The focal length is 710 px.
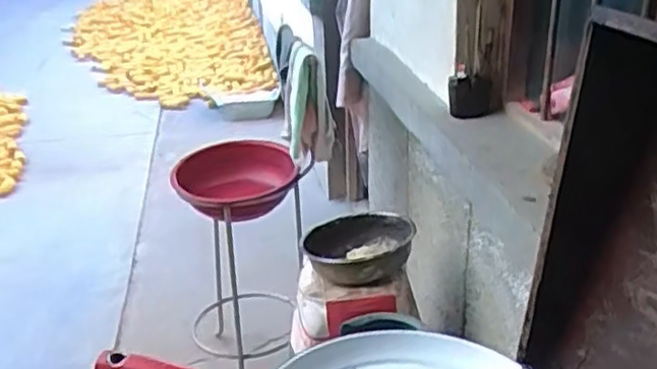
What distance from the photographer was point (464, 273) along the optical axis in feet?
4.637

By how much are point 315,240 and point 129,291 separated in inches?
54.59

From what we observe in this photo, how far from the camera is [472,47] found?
4.426ft

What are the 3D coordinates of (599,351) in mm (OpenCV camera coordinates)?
(299, 184, 766)

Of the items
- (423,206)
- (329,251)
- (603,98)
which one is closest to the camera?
(603,98)

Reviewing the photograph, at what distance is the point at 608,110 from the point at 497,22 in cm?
63.1

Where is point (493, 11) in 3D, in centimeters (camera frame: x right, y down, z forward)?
(30.7, -32.0, 132.0)

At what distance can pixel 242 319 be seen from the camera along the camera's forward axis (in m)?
2.236

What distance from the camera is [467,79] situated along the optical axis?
1.349 metres

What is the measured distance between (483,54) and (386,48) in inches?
17.37

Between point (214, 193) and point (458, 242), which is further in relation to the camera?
point (214, 193)

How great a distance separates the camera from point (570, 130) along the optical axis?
759 millimetres

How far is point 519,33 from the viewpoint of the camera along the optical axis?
132.2 centimetres

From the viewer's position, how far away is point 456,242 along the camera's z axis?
1452mm

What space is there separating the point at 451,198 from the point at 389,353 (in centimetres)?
72.0

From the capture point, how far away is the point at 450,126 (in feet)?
4.470

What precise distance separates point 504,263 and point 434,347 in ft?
1.497

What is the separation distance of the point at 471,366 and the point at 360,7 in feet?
4.776

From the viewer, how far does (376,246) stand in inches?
57.01

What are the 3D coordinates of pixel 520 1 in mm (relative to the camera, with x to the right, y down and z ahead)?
(355, -338, 1317)

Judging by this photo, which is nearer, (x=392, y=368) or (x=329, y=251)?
(x=392, y=368)

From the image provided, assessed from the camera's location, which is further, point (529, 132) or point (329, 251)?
point (329, 251)

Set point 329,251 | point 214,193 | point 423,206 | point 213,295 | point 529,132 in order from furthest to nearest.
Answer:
point 213,295
point 214,193
point 423,206
point 329,251
point 529,132
